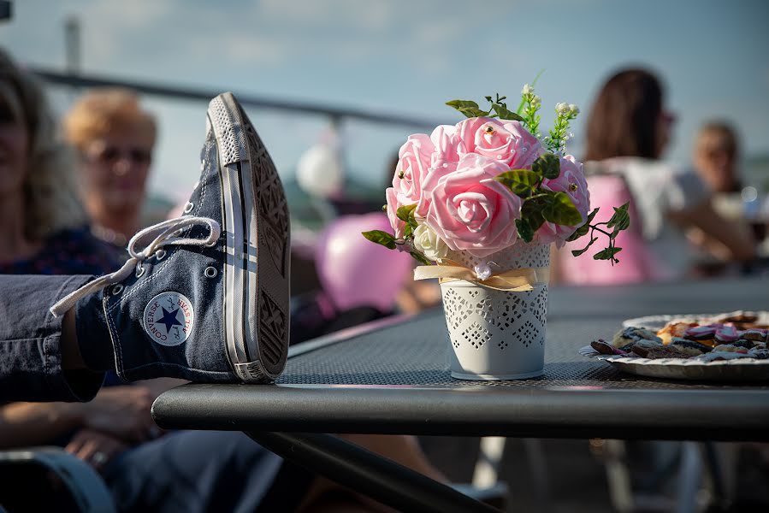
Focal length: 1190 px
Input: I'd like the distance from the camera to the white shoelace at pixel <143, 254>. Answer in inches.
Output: Maybe 42.0 inches.
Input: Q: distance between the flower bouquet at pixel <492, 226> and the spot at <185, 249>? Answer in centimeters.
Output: 27.5 centimeters
